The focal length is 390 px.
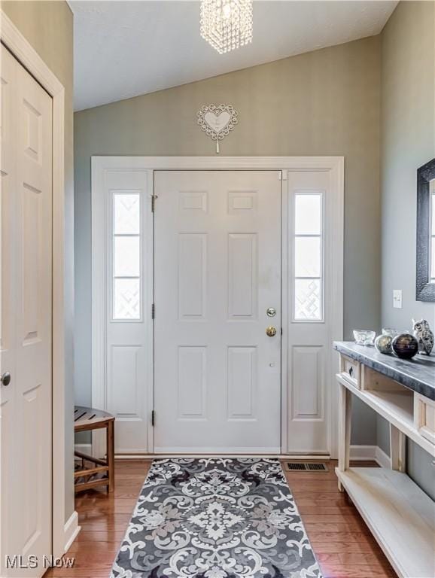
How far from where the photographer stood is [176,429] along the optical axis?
2889 millimetres

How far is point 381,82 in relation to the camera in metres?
2.76

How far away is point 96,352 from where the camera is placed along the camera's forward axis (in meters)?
2.87

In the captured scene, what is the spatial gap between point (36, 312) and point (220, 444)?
5.91 ft

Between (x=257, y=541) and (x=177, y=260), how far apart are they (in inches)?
71.3

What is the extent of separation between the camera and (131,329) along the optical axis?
113 inches

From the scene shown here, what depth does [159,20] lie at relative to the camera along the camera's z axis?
7.04ft

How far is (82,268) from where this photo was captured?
2.86 m

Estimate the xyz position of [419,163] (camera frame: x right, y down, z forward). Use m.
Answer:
(1.15, -0.71, 2.21)

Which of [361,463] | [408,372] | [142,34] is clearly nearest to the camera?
[408,372]

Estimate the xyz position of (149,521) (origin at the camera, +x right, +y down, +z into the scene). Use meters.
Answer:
(-0.36, 1.23, 2.05)

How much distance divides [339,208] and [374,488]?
5.94 ft

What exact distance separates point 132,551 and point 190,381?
47.6 inches

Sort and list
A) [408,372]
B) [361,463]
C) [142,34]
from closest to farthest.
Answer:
[408,372] < [142,34] < [361,463]

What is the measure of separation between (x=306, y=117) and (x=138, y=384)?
231 cm

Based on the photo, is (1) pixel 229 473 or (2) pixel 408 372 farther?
(1) pixel 229 473

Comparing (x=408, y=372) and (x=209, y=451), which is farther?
(x=209, y=451)

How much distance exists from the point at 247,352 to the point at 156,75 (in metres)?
2.03

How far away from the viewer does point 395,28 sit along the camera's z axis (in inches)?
98.6

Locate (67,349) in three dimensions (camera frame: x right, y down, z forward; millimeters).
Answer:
(-732, 295, 1896)

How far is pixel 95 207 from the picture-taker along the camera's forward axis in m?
2.85

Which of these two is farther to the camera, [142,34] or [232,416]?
[232,416]

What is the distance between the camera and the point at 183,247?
2871 millimetres
